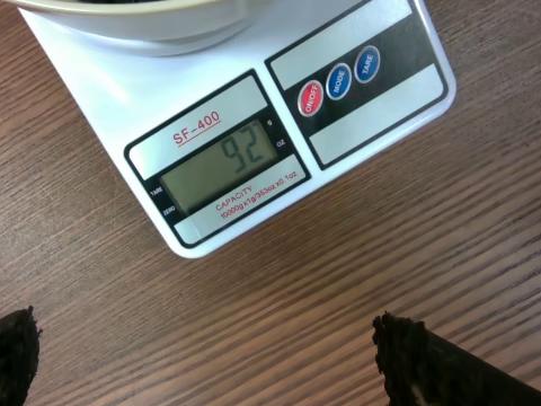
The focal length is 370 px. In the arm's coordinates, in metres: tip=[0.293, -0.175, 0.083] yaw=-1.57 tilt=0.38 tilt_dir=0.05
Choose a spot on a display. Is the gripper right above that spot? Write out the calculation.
Display: at (209, 174)
Where the gripper would land: (218, 256)
Offset right in the picture ≈ -0.004 m
Offset up in the picture ≈ 0.041 m
Picture right, in the arm's axes = (cos(yaw), sin(yaw)) = (cos(-1.57), sin(-1.57)) = (0.001, -1.000)
Picture up, in the arm's axes = (-sin(yaw), cos(yaw)) = (1.000, 0.001)
Move = offset right * picture right + offset up * picture up = -0.004 * (0.001, -1.000) + 0.041 * (1.000, 0.001) = (0.041, 0.004) m
Goal = tip + move = (0.293, -0.175) + (0.041, 0.004) = (0.334, -0.171) m
Distance to move = sqrt(0.041^2 + 0.004^2) = 0.041 m
Lined up (within 0.02 m)? 0.041 >= 0.02, so no
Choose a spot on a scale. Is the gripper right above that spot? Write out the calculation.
Scale: at (233, 123)
Where the gripper would land: (218, 256)
Offset right in the picture ≈ 0.007 m
Offset up in the picture ≈ 0.064 m
Picture right, in the arm's axes = (cos(yaw), sin(yaw)) = (cos(-1.57), sin(-1.57)) = (0.001, -1.000)
Picture up, in the arm's axes = (-sin(yaw), cos(yaw)) = (1.000, 0.001)
Move = offset right * picture right + offset up * picture up = 0.007 * (0.001, -1.000) + 0.064 * (1.000, 0.001) = (0.064, -0.007) m
Goal = tip + move = (0.293, -0.175) + (0.064, -0.007) = (0.357, -0.182) m
Distance to move = sqrt(0.064^2 + (-0.007)^2) = 0.064 m
Lined up (within 0.02 m)? 0.064 >= 0.02, so no
